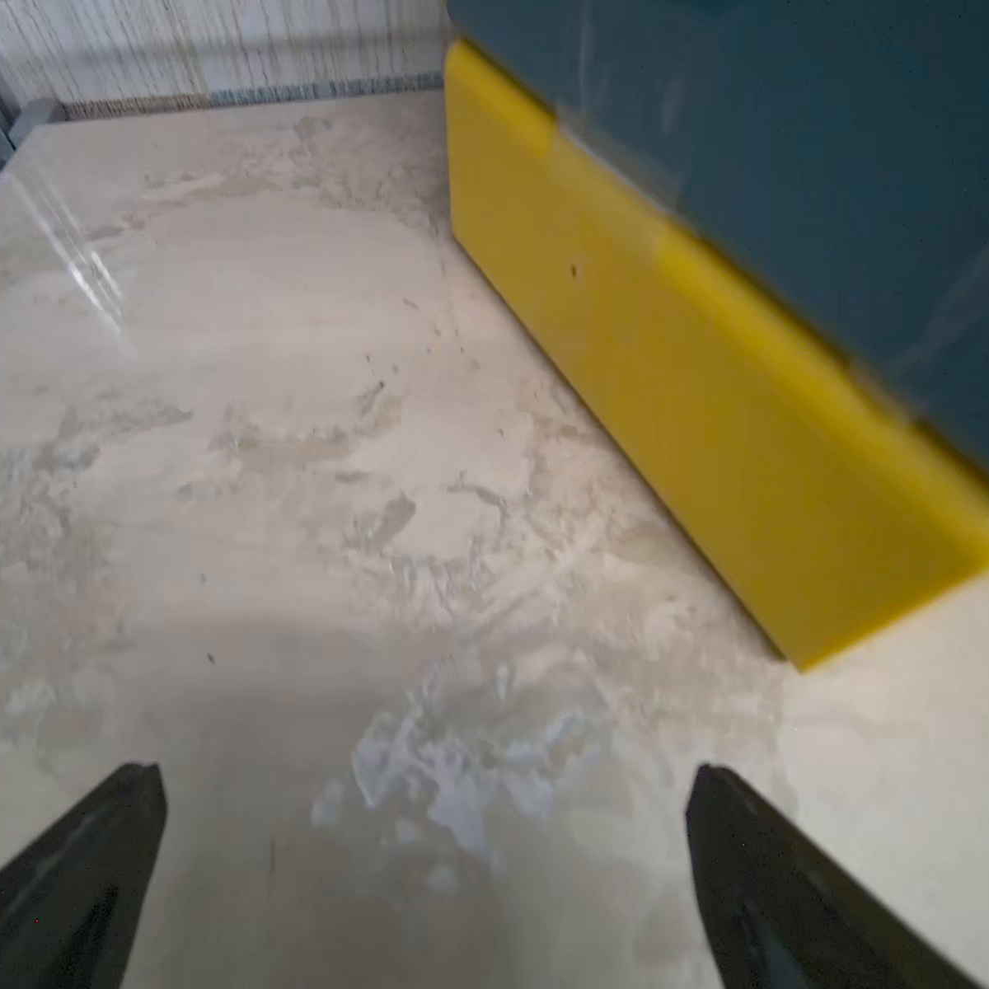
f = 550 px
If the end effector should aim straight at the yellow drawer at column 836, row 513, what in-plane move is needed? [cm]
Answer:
right by 8.0 cm, up by 3.3 cm
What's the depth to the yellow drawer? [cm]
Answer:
11.0 cm
